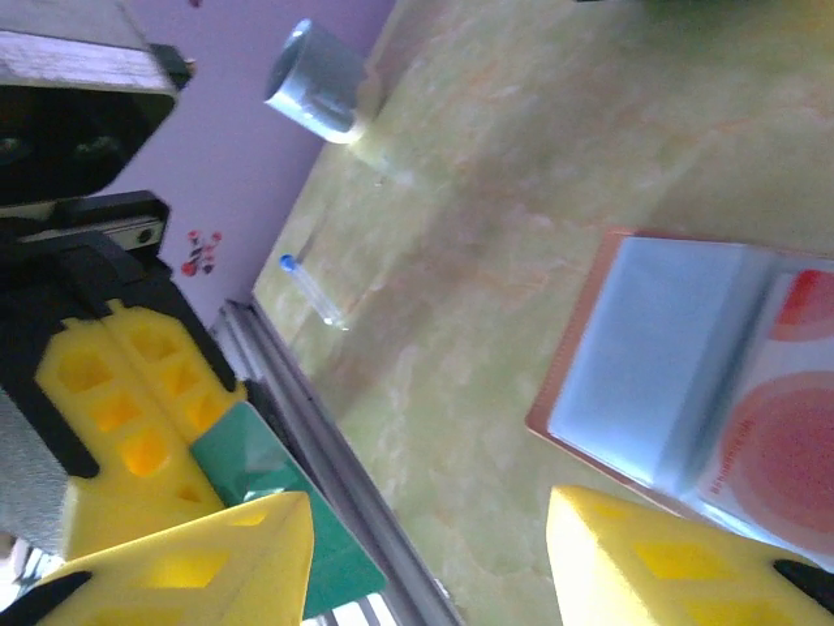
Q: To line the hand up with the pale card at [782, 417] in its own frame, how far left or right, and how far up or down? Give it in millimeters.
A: right by 115mm, down by 26mm
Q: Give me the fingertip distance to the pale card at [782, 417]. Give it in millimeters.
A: about 134mm
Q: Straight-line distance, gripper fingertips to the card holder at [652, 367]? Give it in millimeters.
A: about 140mm
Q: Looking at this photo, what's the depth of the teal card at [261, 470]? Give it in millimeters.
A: about 120mm
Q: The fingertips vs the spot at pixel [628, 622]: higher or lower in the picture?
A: higher
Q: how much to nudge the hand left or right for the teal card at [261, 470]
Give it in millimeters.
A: left by 40mm
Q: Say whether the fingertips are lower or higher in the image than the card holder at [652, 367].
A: lower
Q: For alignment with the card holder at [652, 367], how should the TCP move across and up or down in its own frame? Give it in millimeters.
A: right by 90mm, down by 31mm
